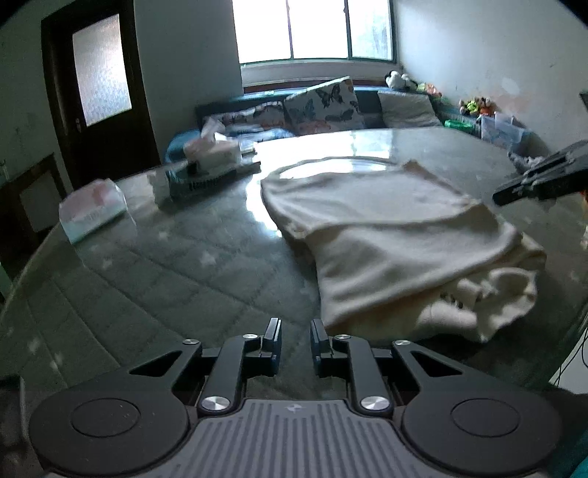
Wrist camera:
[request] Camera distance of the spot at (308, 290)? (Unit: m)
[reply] The estimated depth of the spot at (308, 290) from the camera is 0.231 meters.
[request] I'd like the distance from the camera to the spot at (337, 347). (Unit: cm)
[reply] The spot at (337, 347) sits 10.3 centimeters from the camera.
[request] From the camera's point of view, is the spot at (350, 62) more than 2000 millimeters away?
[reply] yes
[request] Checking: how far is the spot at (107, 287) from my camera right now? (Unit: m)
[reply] Along the camera's viewing axis, the spot at (107, 287) is 0.250 meters out.
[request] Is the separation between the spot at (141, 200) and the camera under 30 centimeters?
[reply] no
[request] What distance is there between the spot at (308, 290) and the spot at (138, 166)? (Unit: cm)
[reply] A string stretched from the spot at (308, 290) to the spot at (138, 166) would measure 237.9 centimeters.
